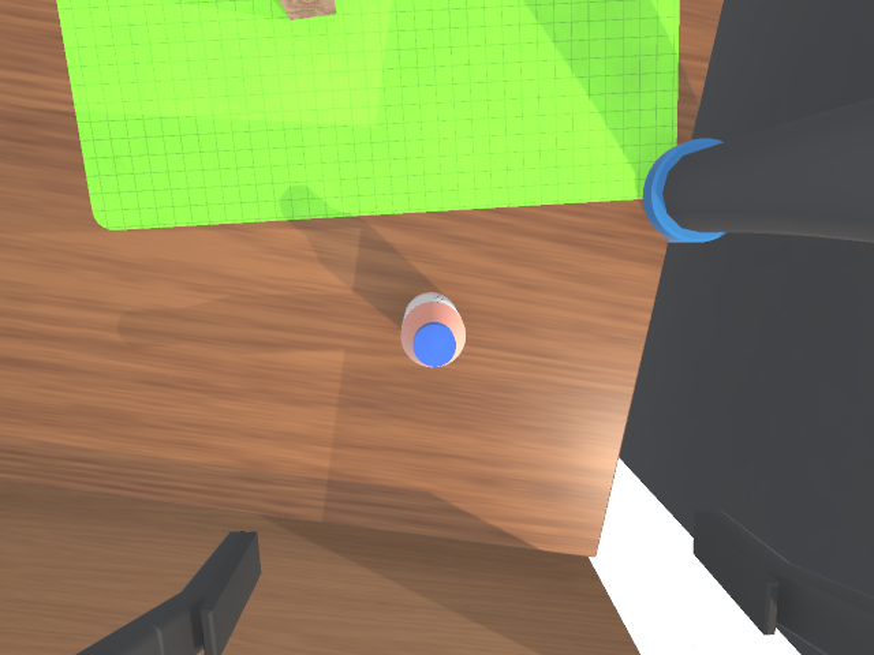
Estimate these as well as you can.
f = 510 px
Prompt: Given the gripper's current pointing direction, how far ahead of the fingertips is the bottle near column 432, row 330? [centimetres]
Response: 23.8 centimetres

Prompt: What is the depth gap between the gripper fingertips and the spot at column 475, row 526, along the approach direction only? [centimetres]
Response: 36.7 centimetres

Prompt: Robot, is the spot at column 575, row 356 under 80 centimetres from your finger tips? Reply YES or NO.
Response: YES

